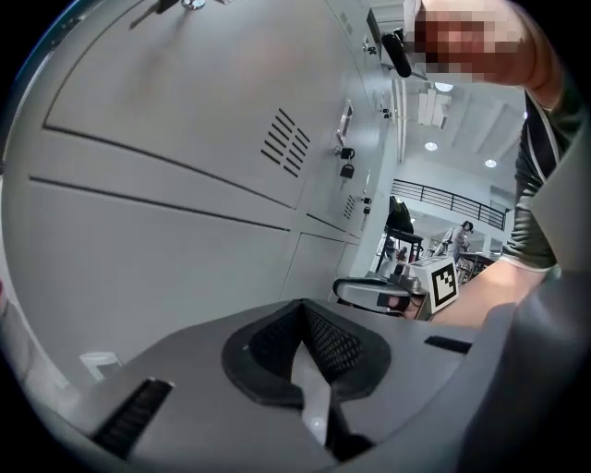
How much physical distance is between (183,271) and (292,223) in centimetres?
14.6

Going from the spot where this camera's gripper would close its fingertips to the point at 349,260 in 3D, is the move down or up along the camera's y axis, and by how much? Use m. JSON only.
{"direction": "down", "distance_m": 0.056}

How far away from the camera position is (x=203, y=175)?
9.5cm

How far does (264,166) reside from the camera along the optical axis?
0.137 metres

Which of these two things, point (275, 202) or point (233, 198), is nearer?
point (233, 198)

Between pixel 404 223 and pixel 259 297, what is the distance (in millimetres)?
1437

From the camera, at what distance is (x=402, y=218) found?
1.131 m

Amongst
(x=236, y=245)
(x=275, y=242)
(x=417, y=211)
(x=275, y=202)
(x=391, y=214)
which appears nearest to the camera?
(x=236, y=245)

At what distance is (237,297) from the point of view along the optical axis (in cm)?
16.2

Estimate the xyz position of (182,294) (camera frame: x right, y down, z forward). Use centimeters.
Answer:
(-10.7, 5.5, 10.5)

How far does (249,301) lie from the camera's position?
18.1 centimetres

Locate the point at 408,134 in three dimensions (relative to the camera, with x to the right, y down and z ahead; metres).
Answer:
(4.625, -4.183, 4.048)

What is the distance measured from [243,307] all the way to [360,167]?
0.448 m

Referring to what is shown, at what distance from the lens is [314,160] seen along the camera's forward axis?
0.645 ft

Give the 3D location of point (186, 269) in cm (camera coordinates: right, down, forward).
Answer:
(-9.7, 3.0, 10.4)

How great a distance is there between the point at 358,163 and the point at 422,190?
723.3 cm

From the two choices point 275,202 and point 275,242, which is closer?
point 275,202

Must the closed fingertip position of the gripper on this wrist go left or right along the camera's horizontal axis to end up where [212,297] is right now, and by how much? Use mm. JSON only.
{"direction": "left", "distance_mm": 99}

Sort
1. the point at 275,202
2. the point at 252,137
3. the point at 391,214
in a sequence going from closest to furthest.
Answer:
the point at 252,137 → the point at 275,202 → the point at 391,214

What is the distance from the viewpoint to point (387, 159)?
723 millimetres

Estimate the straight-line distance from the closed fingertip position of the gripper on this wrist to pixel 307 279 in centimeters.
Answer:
20.5

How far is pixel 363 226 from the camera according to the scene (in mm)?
642

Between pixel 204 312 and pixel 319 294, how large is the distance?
1.146 ft

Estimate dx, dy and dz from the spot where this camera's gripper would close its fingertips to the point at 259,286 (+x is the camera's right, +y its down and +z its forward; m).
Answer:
(-0.060, 0.019, 0.078)

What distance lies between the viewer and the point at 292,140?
0.153 m

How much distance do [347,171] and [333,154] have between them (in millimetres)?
44

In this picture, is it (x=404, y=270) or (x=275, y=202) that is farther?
(x=404, y=270)
